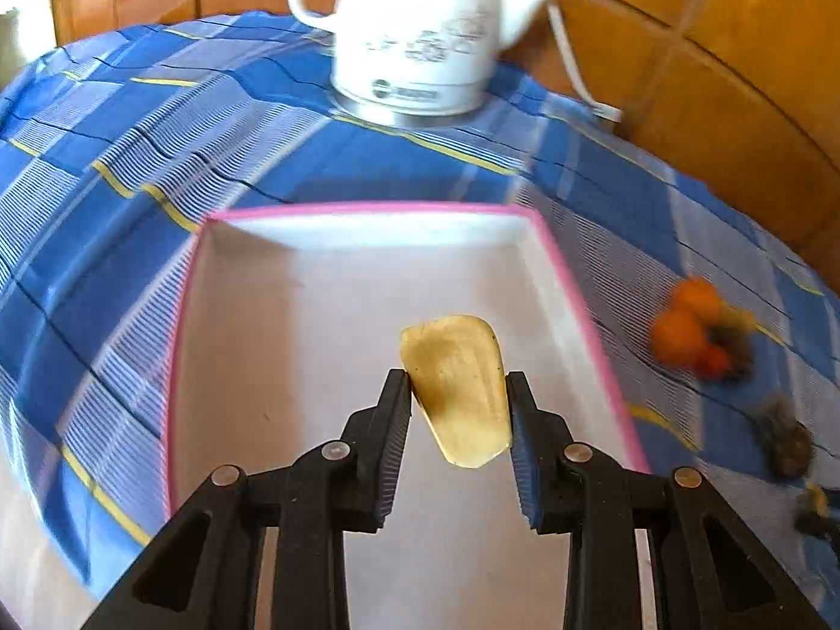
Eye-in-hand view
Input: Would you mind estimating how wide the yellow fruit slice is?
Output: 2.8 centimeters
Input: Given the tray and the yellow fruit slice, return the one closer to the camera.
Output: the yellow fruit slice
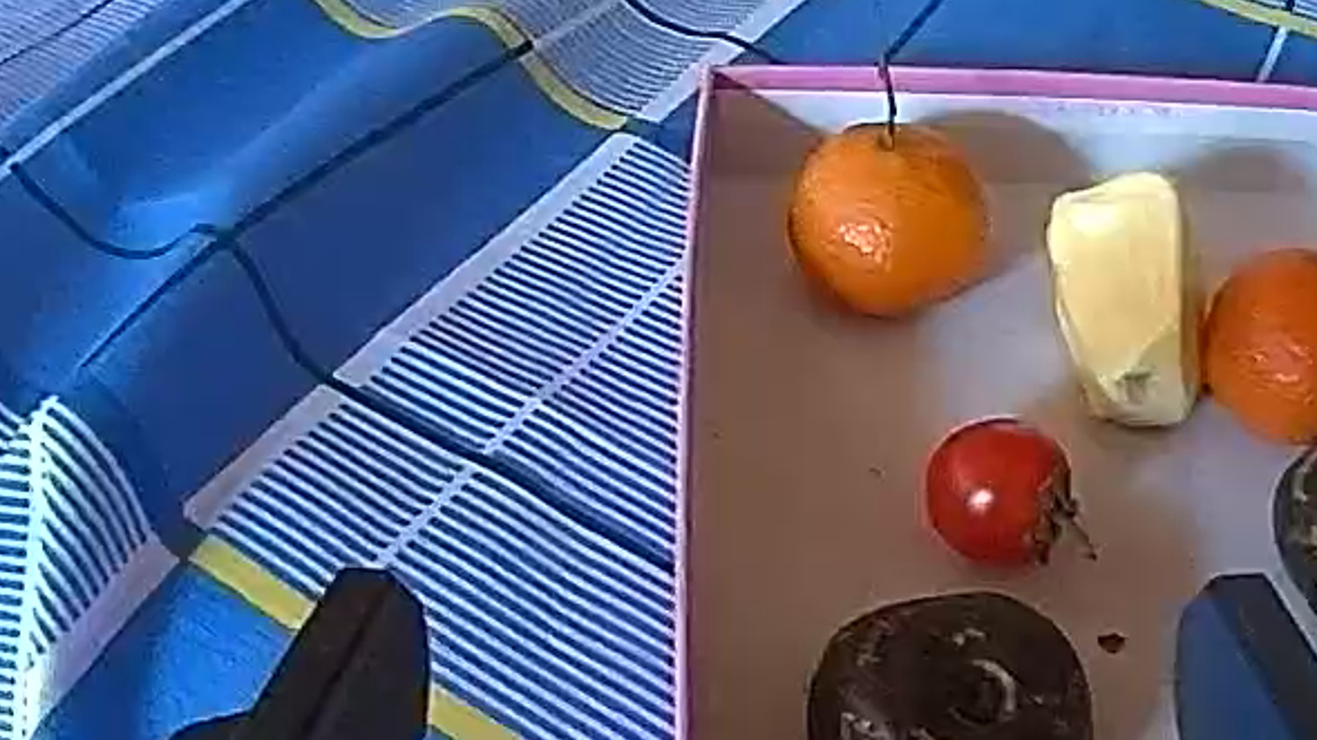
Input: Would you mind estimating how wide the small red tomato is?
Output: 2.5 centimeters
Input: Given the blue checked cloth located at (81, 115) and the small red tomato, return the one closer to the camera.
Output: the small red tomato
